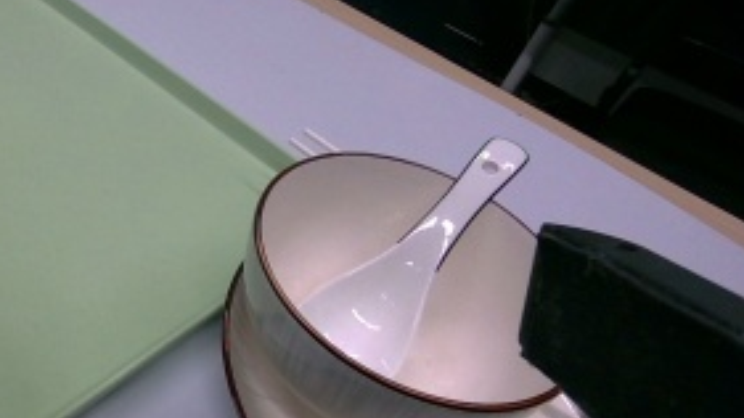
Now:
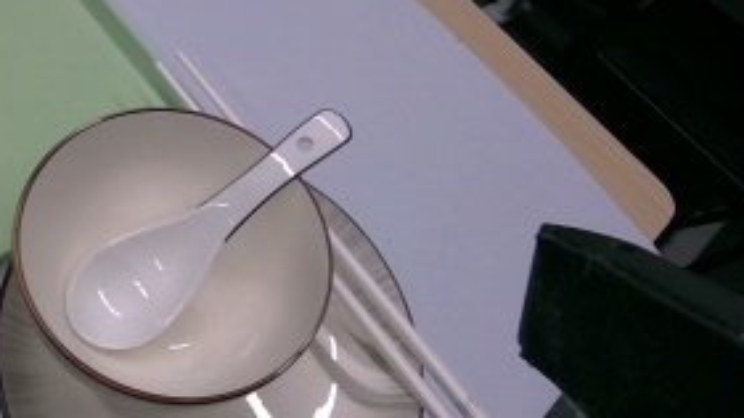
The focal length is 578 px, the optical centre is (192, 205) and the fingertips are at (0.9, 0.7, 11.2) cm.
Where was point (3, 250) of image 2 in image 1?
[206, 312]
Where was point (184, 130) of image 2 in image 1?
[364, 173]
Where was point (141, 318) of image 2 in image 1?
[375, 354]
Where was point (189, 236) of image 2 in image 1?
[401, 269]
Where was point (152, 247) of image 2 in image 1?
[365, 285]
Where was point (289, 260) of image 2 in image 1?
[492, 292]
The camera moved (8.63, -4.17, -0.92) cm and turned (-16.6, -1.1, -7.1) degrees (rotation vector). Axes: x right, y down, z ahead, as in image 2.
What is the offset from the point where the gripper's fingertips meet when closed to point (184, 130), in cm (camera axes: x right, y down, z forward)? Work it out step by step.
In image 1: (364, 173)
Lens distortion: small
With the camera's turn undone = (364, 173) rotated by (16.6, 1.1, 7.1) degrees = (400, 21)
Parallax in x = 400 - 184 = 216 px
Pixels from centre = 400 - 192 = 208 px
Depth = (focal length * move right - pixels from centre * move ahead) / parallax = (578 * 8.63 - 208 * (-0.92)) / 216 = (4988.14 - (-191.36)) / 216 = 5179.5 / 216 = 24.0 cm
Right of the camera = (x - centre x) * depth / focal length = (184 - 192) * 24.0 / 578 = -0.3 cm
Down from the camera = (y - centre y) * depth / focal length = (130 - 205) * 24.0 / 578 = -3.1 cm
Offset = (right, down, depth) - fingertips = (-0.3, -3.1, 24.0) - (0.9, 0.7, 11.2) = (-1.2, -3.8, 12.8) cm
Between the fingers? no
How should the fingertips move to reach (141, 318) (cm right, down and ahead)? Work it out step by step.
In image 1: (375, 354)
Lens distortion: small
With the camera's turn undone = (375, 354) rotated by (16.6, 1.1, 7.1) degrees = (371, 205)
Parallax in x = 371 - 141 = 230 px
Pixels from centre = 371 - 192 = 179 px
Depth = (focal length * move right - pixels from centre * move ahead) / parallax = (578 * 8.63 - 179 * (-0.92)) / 230 = (4988.14 - (-164.68)) / 230 = 5152.82 / 230 = 22.4 cm
Right of the camera = (x - centre x) * depth / focal length = (141 - 192) * 22.4 / 578 = -2.0 cm
Down from the camera = (y - centre y) * depth / focal length = (318 - 205) * 22.4 / 578 = 4.4 cm
Offset = (right, down, depth) - fingertips = (-2.0, 4.4, 22.4) - (0.9, 0.7, 11.2) = (-2.9, 3.7, 11.2) cm
Between the fingers? no
